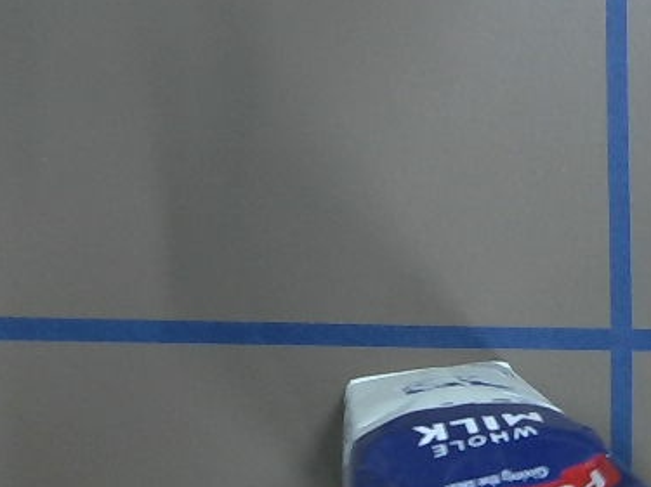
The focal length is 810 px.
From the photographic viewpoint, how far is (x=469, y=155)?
0.356 m

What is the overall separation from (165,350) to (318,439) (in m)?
0.076

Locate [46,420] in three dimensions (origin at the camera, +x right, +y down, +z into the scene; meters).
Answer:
(-0.117, 0.075, 0.359)

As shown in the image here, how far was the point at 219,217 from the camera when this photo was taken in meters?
0.358

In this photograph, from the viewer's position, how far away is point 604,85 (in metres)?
0.355

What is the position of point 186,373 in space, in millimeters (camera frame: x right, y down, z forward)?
(-59, 56, 357)

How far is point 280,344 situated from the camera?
0.356m

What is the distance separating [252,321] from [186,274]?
0.035 m

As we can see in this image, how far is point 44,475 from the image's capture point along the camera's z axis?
35.8 centimetres

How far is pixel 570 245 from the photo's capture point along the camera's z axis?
13.93 inches

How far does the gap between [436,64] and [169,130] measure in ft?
0.398

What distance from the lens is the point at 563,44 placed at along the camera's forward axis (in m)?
0.355

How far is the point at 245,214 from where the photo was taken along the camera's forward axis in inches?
14.10

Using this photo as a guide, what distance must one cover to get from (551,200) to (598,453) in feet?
0.486

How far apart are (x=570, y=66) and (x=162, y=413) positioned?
0.774ft

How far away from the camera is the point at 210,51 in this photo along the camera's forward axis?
14.16 inches

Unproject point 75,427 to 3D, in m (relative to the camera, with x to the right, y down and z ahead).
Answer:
(-0.105, 0.078, 0.358)

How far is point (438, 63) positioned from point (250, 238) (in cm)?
11.4
